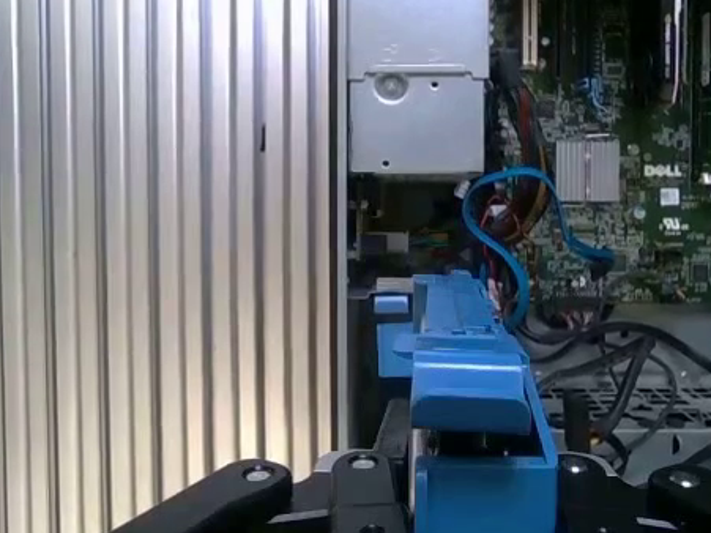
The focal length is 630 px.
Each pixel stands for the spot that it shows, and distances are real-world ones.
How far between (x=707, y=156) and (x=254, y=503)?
0.396 meters

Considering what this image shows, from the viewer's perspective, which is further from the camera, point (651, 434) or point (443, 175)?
point (651, 434)

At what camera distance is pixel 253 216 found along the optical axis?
1.513 ft

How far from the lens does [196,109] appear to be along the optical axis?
456 millimetres

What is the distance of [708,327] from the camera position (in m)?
0.432

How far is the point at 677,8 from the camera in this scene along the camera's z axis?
33.7 centimetres

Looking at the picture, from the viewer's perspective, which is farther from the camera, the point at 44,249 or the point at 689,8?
the point at 44,249

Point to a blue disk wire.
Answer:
[516,174]

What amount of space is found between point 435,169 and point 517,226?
0.341ft

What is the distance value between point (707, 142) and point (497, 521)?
1.234 feet

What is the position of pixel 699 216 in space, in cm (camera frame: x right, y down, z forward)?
(23.9, -3.4, 41.5)

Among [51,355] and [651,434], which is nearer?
[651,434]

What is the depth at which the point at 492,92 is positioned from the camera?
15.05 inches

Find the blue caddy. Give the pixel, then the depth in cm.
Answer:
(475,451), 11.3 cm

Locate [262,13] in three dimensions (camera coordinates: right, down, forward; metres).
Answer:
(-0.067, -0.184, 0.449)

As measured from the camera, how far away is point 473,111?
11.07 inches

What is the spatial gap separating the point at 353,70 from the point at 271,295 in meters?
0.223

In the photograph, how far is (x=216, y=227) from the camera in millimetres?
464

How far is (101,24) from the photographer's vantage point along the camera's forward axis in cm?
45.7
